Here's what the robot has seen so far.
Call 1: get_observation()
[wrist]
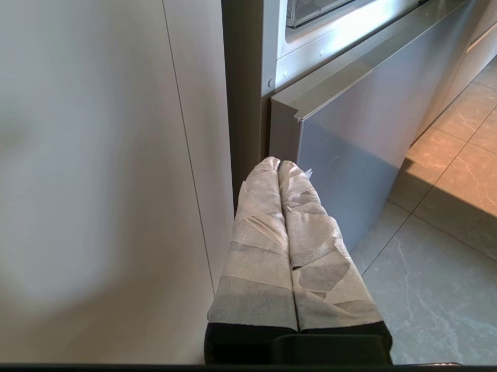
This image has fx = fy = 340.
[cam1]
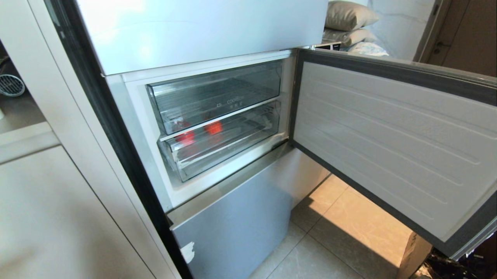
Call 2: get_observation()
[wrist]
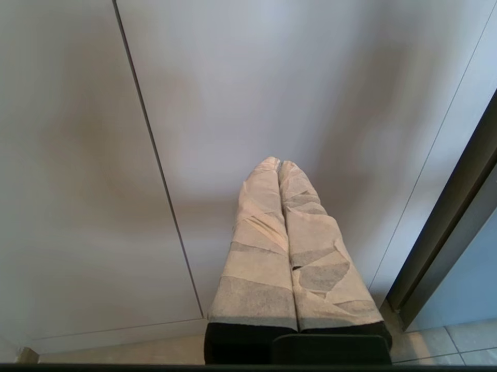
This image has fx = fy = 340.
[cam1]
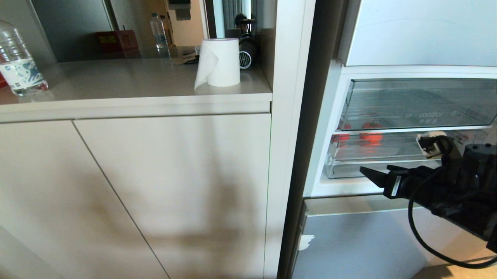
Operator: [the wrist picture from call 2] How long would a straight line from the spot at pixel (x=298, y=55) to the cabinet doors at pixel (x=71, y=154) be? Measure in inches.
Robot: 13.2 in.
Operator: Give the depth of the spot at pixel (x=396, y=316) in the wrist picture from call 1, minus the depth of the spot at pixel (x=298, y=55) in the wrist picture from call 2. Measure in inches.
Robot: 23.3 in.
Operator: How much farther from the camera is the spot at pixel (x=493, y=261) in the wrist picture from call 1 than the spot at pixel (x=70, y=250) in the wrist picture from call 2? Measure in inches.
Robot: 20.7 in.
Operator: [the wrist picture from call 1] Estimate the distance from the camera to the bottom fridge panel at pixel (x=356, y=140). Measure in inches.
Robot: 22.3 in.
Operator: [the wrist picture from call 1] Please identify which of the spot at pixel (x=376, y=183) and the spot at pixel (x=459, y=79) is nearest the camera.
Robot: The spot at pixel (x=376, y=183).
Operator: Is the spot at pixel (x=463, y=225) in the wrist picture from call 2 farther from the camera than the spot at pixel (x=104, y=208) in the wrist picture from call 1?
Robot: Yes.
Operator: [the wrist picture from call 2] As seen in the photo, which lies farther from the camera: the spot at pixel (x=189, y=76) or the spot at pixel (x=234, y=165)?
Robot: The spot at pixel (x=234, y=165).
